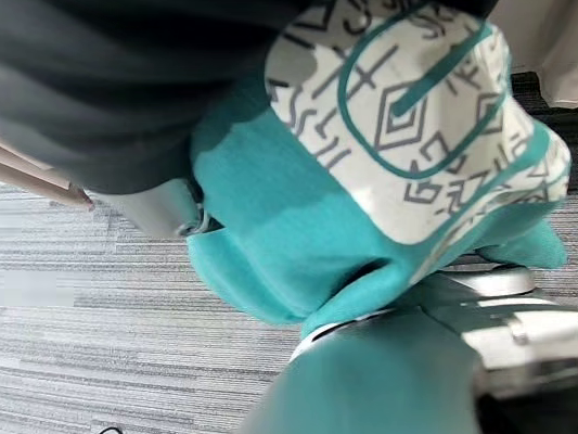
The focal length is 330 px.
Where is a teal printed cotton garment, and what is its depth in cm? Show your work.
Pixel: (381, 156)
Opposite edges: (204, 190), (520, 107)
Apparent size = √((520 − 204)² + (190 − 107)²) = 327 px
Physical size ≈ 8.2 cm
Distance = focal length × physical size ÷ apparent size = 330 × 8.2 ÷ 327 = 8.3 cm
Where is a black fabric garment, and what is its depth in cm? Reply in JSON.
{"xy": [123, 26], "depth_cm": 4.7}
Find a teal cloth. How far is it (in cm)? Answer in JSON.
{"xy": [339, 255], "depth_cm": 9.1}
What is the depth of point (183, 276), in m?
0.789
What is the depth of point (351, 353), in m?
0.093
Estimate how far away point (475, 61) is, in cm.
7.3
